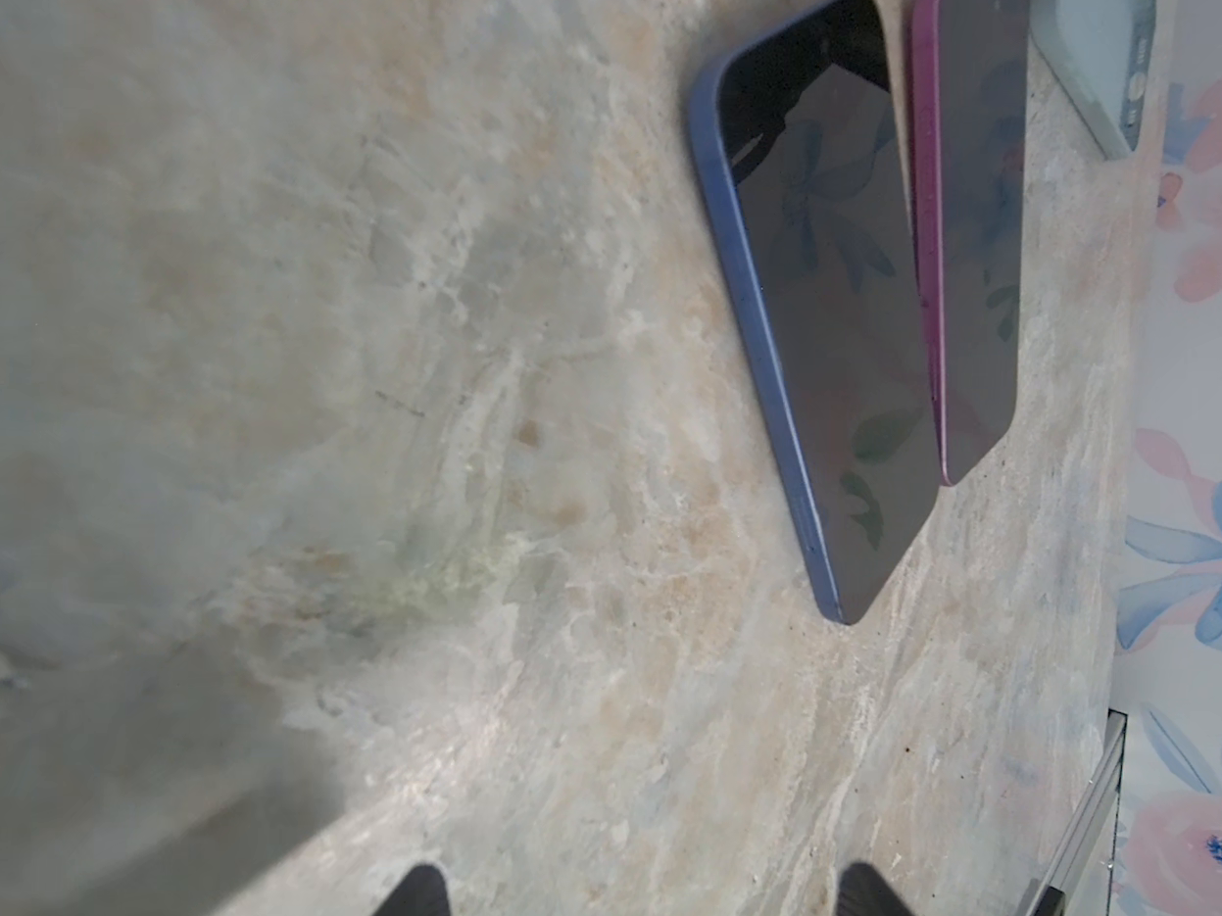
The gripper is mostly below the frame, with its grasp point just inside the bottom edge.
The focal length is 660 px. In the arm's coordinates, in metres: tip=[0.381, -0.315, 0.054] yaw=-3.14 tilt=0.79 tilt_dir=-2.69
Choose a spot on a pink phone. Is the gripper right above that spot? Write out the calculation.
Pink phone: at (968, 6)
Going straight down, the gripper lands at: (487, 785)
Offset right in the image ≈ 0.157 m
Offset up in the image ≈ 0.176 m
Image right, in the arm's axes = (cos(yaw), sin(yaw)) = (cos(-3.14), sin(-3.14)) = (-1.000, -0.002)
Image up, in the arm's axes = (-sin(yaw), cos(yaw)) = (0.002, -1.000)
Move = offset right · image right + offset up · image up = 0.157 · (-1.000, -0.002) + 0.176 · (0.002, -1.000) = (-0.157, -0.176) m
Target = tip + move = (0.381, -0.315) + (-0.157, -0.176) = (0.224, -0.491) m
Distance to move = √((-0.157)² + (-0.176)²) = 0.236 m
Lined up (within 0.02 m)? 0.236 ≥ 0.02, so no
